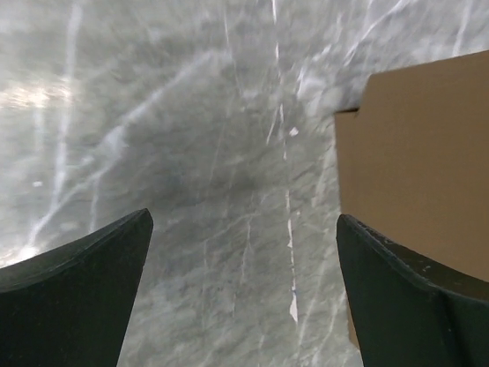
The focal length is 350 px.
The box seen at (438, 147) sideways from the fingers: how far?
4 inches right, approximately.
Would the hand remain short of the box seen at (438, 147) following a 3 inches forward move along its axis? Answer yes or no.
No
